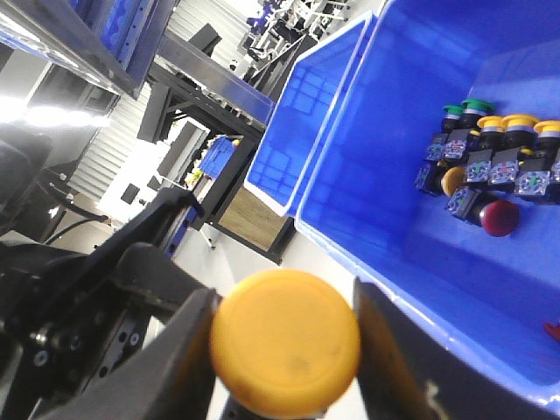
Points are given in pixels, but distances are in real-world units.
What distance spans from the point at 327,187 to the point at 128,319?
411mm

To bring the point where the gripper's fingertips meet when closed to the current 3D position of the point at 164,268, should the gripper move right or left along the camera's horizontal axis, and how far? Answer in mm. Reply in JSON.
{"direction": "left", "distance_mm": 49}

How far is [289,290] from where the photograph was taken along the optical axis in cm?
11.4

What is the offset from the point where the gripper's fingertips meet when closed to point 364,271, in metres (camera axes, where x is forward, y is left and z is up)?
(0.243, -0.070, -0.028)

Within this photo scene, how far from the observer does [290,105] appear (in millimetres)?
997

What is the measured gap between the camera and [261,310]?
110mm

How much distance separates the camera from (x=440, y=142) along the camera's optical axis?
56.2 centimetres

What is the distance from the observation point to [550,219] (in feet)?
1.350

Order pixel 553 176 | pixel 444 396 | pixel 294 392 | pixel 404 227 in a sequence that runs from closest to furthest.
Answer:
pixel 444 396 < pixel 294 392 < pixel 553 176 < pixel 404 227

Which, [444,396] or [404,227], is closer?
[444,396]

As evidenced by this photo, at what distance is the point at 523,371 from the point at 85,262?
0.212 metres

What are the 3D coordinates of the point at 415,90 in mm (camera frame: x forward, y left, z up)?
(579, -184, 146)

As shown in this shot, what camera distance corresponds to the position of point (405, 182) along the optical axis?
1.951 feet

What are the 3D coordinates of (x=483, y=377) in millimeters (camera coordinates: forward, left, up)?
(72, -34, -29)

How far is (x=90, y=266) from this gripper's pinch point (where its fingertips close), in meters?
0.102

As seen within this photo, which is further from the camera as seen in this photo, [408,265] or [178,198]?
[408,265]

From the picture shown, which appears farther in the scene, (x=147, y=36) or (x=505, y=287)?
(x=147, y=36)

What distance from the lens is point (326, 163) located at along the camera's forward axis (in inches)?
22.27

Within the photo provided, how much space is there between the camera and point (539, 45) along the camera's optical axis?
50.6cm

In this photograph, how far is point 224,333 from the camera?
105mm

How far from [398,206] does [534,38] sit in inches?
9.98

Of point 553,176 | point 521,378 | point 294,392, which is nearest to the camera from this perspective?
point 294,392

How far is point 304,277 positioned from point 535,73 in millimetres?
506

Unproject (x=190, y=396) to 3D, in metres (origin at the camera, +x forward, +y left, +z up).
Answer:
(0.097, 0.019, -0.044)

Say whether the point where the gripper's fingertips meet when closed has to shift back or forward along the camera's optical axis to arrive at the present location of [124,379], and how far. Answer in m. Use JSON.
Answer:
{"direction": "back", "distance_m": 0.043}

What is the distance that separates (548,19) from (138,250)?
1.590 ft

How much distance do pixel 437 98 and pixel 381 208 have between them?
166mm
